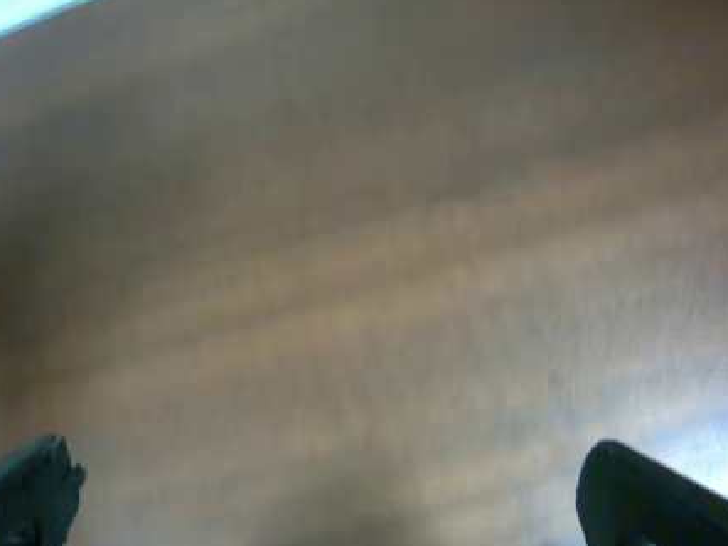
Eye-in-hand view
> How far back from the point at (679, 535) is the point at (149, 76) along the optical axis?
536 mm
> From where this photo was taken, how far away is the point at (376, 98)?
558 mm
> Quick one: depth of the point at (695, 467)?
428 mm
